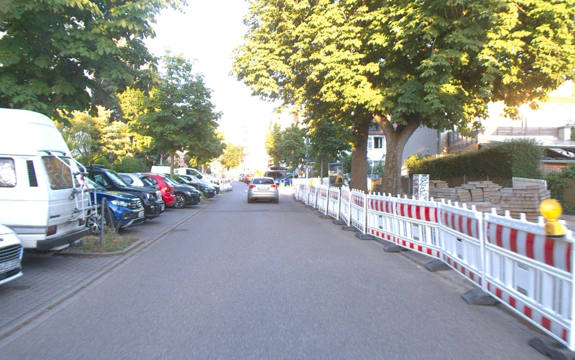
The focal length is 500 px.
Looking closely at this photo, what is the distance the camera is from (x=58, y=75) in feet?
33.9

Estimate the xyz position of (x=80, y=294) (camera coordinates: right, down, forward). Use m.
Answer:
(-2.72, 1.43, 6.59)

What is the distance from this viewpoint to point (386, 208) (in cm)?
1153

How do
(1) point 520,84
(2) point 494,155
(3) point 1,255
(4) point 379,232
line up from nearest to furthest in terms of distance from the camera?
(3) point 1,255, (4) point 379,232, (1) point 520,84, (2) point 494,155

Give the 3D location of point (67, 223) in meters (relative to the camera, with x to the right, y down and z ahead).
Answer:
(-3.65, 0.69, 8.33)

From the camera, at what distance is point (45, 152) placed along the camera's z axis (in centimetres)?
799

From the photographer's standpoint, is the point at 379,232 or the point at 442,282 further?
the point at 379,232

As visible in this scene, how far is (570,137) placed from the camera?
28.2m

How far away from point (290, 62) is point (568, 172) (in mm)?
11823

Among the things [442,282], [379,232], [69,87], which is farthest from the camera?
[379,232]

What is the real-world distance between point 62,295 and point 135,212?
6412 millimetres

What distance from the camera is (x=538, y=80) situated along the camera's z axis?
19185 millimetres

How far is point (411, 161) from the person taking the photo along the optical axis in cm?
3185

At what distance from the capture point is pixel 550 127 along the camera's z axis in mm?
28964

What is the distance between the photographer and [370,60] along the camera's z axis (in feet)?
66.4

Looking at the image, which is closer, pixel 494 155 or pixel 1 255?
pixel 1 255

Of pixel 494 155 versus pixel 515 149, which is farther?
pixel 494 155

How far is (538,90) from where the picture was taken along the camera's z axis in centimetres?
2142

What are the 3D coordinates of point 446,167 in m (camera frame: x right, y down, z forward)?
(8.46, -0.63, 26.39)

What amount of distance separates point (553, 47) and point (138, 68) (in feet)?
38.2

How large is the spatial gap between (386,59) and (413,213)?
9.90m

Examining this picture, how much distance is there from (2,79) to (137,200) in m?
4.60

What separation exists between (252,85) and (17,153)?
12949 mm
